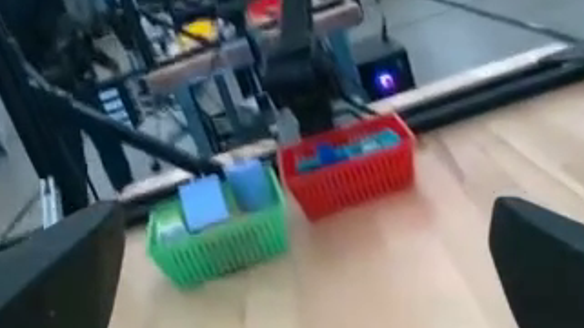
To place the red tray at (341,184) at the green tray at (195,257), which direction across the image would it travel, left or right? left
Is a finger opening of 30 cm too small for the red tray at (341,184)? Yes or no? no
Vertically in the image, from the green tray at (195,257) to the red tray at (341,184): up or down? up
